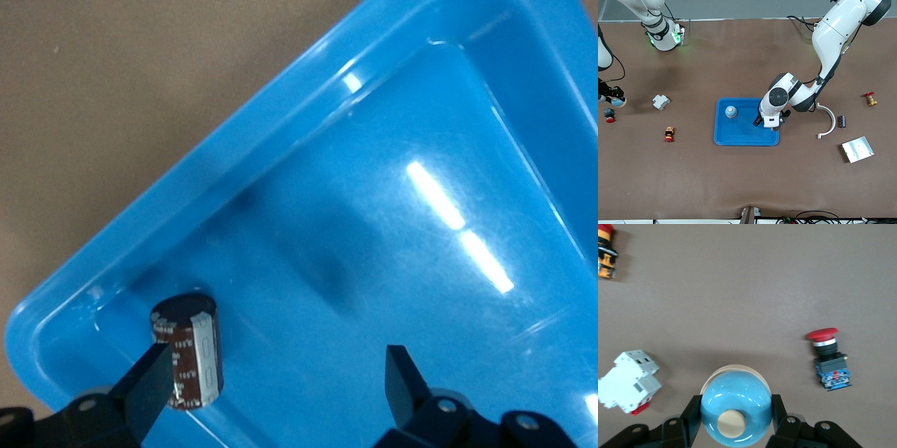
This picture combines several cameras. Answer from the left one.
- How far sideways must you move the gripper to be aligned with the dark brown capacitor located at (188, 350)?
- 3.9 centimetres to the left, roughly.
